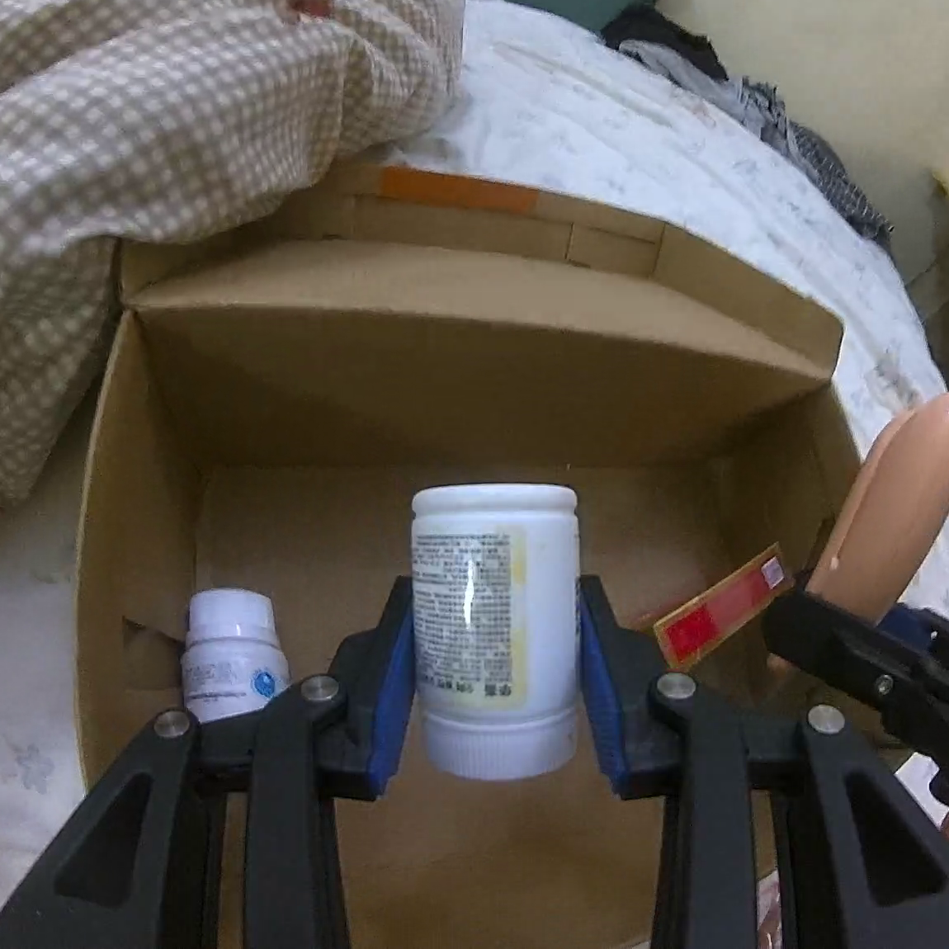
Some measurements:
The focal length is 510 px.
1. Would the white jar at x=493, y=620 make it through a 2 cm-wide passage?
no
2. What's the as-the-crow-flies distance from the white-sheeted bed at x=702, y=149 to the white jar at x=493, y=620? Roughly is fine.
~67 cm
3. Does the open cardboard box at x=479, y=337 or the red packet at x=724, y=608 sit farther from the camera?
the red packet
